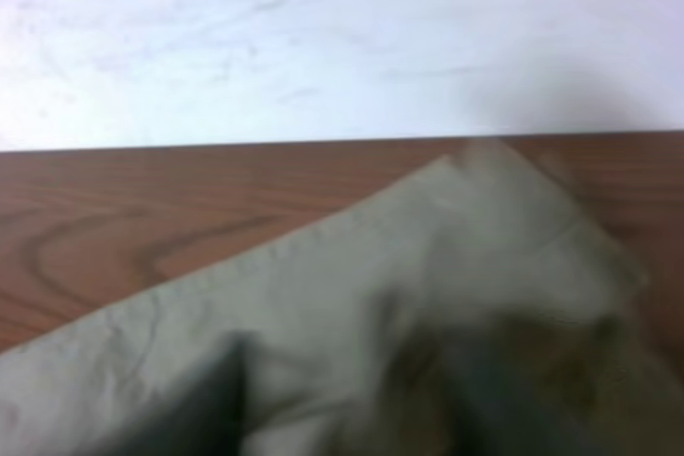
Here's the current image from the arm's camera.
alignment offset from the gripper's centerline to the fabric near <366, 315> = 0.9 cm to the right / 7.6 cm down
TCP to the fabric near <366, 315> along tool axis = 11.1 cm
